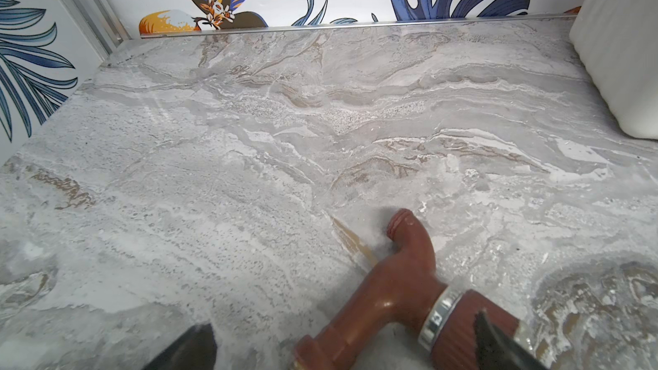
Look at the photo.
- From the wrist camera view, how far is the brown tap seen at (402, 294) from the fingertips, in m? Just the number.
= 0.048
